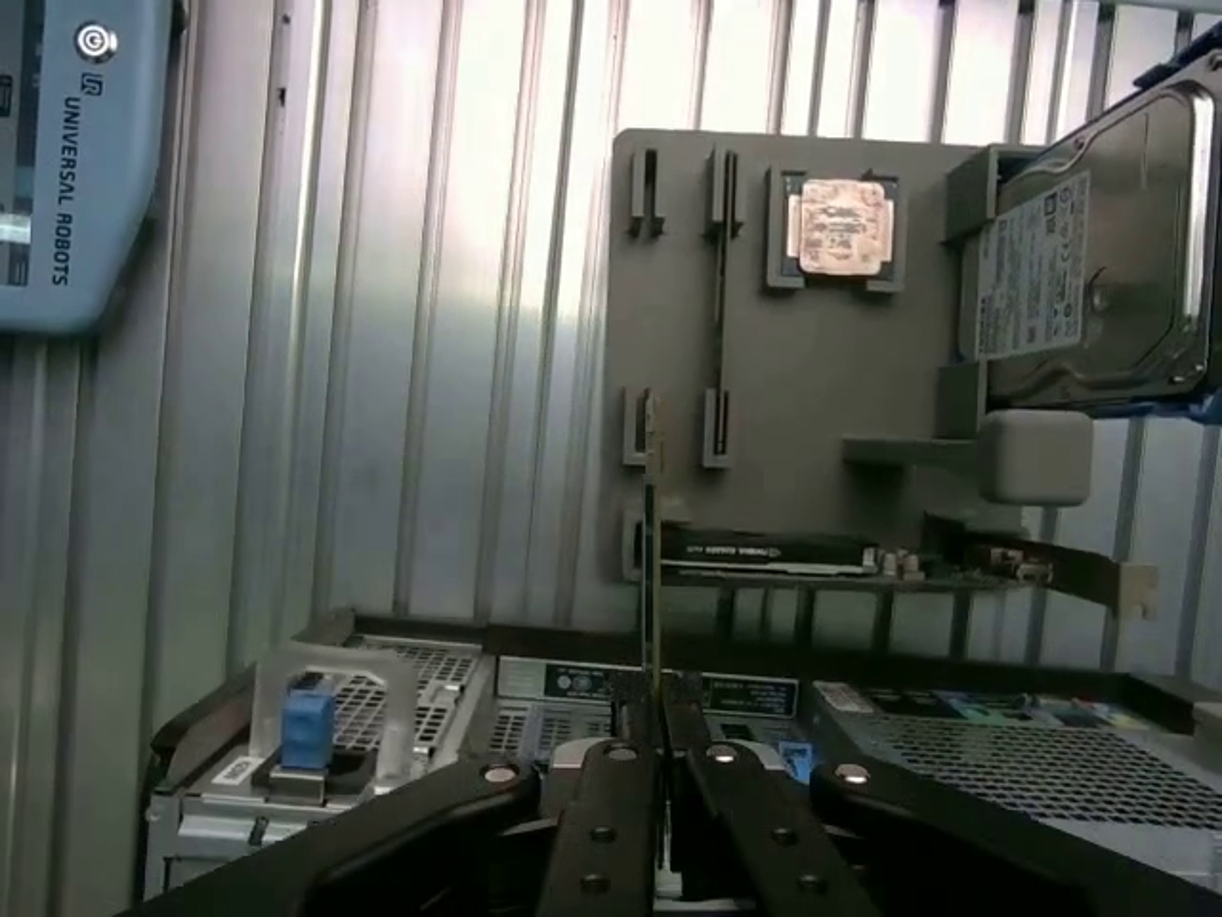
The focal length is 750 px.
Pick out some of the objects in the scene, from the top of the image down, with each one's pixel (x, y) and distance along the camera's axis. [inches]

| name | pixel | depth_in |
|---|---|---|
| gray plastic holder | [970, 190] | 13.3 |
| gray plastic holder | [648, 207] | 13.7 |
| computer processor chip | [846, 226] | 13.7 |
| gray plastic holder | [781, 270] | 13.8 |
| silver hard drive | [1091, 281] | 10.3 |
| gray plastic holder | [632, 409] | 13.8 |
| gray plastic holder | [1016, 457] | 9.0 |
| gray plastic holder | [398, 677] | 9.2 |
| metal server chassis | [900, 803] | 3.6 |

